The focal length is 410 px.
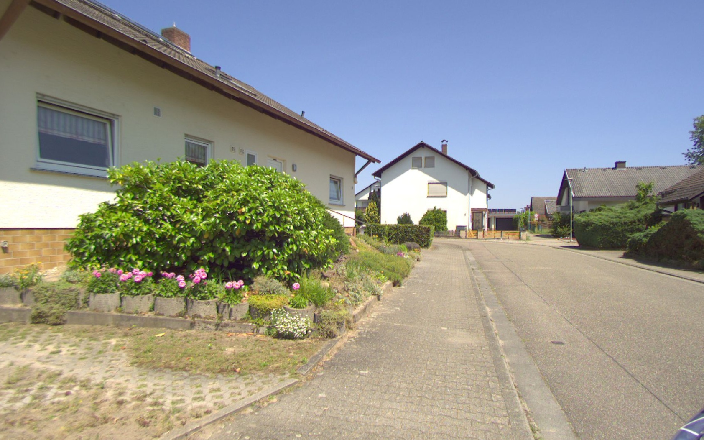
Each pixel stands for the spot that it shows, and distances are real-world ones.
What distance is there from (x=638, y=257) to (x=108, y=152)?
19.8m

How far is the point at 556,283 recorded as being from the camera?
10130 millimetres

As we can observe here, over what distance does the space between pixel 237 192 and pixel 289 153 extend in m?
8.01

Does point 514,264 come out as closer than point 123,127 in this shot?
No

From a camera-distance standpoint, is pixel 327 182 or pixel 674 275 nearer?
pixel 674 275

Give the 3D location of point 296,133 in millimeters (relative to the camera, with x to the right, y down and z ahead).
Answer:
(-1837, -2775, 13840)

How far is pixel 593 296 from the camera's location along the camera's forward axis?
27.4 ft

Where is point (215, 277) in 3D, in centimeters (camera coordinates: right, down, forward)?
(-185, 75, 568)

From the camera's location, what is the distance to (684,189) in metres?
21.3

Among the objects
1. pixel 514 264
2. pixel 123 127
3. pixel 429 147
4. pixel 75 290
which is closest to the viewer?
pixel 75 290

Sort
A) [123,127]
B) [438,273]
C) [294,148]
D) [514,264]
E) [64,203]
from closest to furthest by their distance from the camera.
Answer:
1. [64,203]
2. [123,127]
3. [438,273]
4. [294,148]
5. [514,264]

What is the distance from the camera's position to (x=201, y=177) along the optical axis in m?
6.42

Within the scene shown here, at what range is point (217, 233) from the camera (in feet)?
19.0

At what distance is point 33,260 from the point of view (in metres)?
6.44

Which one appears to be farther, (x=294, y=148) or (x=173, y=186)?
(x=294, y=148)

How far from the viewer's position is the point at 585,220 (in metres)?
24.9

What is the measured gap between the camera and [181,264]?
18.8 ft

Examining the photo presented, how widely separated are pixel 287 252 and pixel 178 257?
1490mm

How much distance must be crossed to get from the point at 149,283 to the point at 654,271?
1442 cm

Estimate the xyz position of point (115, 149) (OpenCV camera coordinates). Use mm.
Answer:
(-4379, -1261, 7801)

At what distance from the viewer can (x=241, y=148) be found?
11098mm

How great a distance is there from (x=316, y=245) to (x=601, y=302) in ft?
18.1

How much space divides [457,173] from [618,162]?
16814 mm
